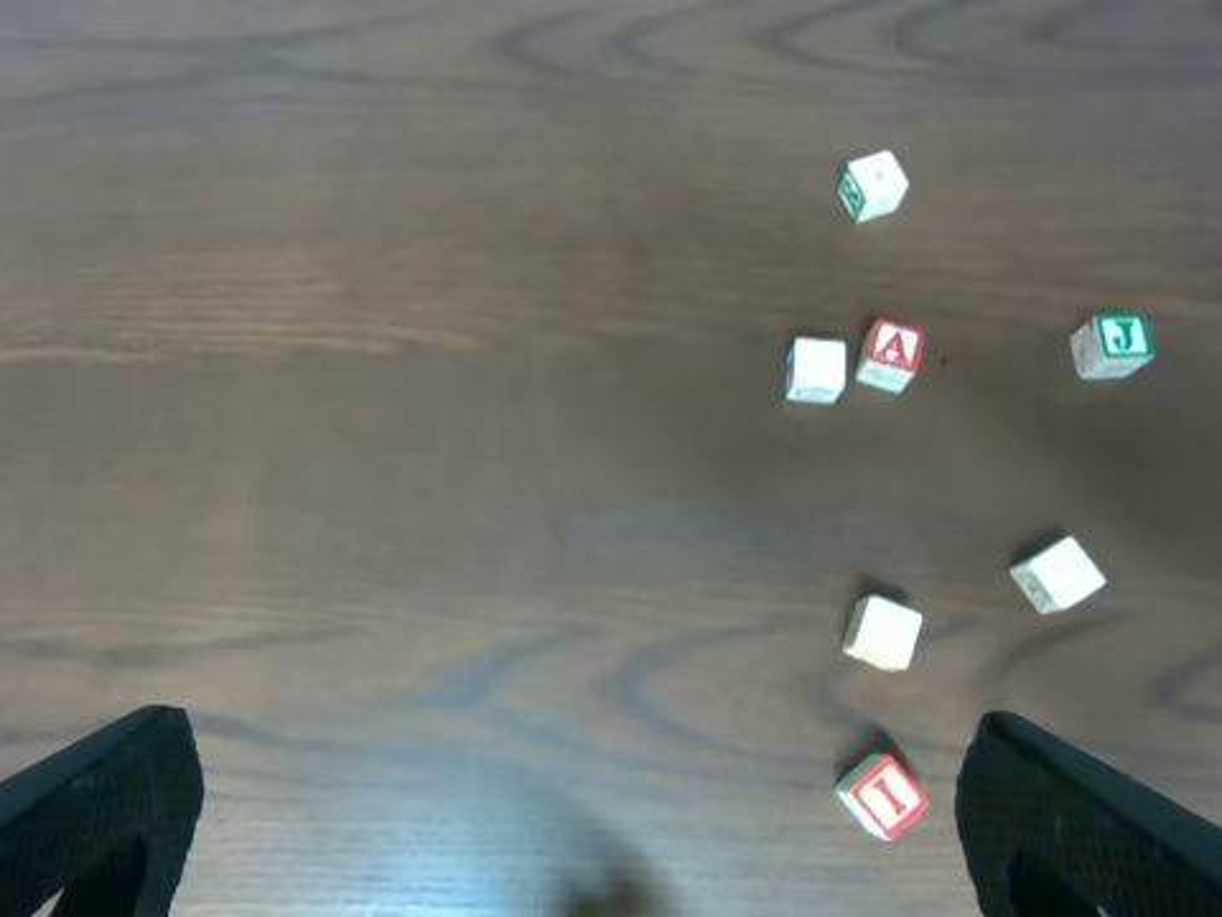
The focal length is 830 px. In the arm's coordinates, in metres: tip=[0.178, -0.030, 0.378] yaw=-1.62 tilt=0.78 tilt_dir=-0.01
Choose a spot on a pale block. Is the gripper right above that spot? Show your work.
Pale block: at (884, 627)
Where the gripper would land: (589, 742)
Offset right in the picture ≈ 0.159 m
Offset up in the picture ≈ 0.060 m
Picture right, in the arm's axes = (cos(yaw), sin(yaw)) = (cos(-1.62), sin(-1.62)) = (-0.049, -0.999)
Picture up, in the arm's axes = (-sin(yaw), cos(yaw)) = (0.999, -0.049)
Move = offset right · picture right + offset up · picture up = 0.159 · (-0.049, -0.999) + 0.060 · (0.999, -0.049) = (0.052, -0.162) m
Target = tip + move = (0.178, -0.030) + (0.052, -0.162) = (0.230, -0.192) m
Distance to move = √(0.052² + (-0.162)²) = 0.170 m
Lined up (within 0.02 m)? 0.170 ≥ 0.02, so no
